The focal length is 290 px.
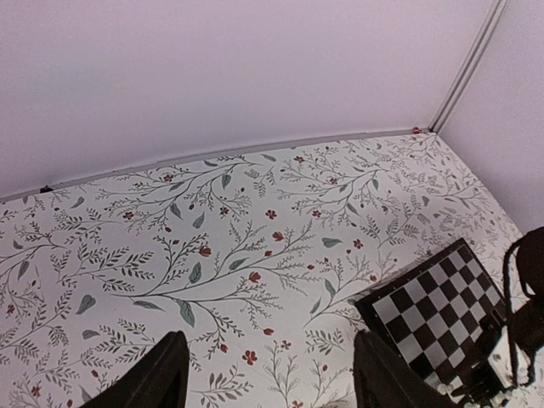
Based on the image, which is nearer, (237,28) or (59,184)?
(237,28)

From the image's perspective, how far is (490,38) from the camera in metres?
0.535

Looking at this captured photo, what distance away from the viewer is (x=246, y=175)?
481mm

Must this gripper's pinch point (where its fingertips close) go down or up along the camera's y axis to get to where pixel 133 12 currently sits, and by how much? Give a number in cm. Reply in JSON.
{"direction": "up", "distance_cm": 28.4}

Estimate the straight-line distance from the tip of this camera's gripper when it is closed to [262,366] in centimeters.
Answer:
24.1

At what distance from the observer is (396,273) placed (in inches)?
16.04

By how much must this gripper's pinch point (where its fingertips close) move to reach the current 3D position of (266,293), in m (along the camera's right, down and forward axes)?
(-0.005, 0.066, 0.260)

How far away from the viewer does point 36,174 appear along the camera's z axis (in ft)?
1.223

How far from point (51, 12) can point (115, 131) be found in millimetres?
209

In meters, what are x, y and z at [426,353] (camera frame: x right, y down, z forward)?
(0.208, 0.203, 0.311)

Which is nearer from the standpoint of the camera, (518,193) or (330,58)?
(330,58)

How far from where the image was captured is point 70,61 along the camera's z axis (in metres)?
0.284

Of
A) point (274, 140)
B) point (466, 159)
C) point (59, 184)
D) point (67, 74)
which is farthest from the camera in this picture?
point (466, 159)

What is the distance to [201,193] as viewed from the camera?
0.438m

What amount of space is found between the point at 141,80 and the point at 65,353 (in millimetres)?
368

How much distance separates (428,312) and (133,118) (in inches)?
20.56

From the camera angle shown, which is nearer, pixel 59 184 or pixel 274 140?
pixel 59 184

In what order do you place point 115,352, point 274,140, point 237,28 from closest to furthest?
point 115,352
point 237,28
point 274,140

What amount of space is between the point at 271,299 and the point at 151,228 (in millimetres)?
191

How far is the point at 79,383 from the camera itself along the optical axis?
9.03 inches

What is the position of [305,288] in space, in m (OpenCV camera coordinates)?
(0.047, 0.116, 0.367)

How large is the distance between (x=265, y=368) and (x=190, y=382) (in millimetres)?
86

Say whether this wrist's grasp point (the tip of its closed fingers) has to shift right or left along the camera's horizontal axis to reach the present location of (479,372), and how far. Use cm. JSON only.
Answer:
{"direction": "right", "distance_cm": 18.1}

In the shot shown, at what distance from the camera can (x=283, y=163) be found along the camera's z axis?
1.695 feet

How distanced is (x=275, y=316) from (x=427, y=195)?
41.2 cm

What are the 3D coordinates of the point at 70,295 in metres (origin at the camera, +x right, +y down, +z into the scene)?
(-0.250, 0.119, 0.292)

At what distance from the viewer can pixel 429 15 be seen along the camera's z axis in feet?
1.493
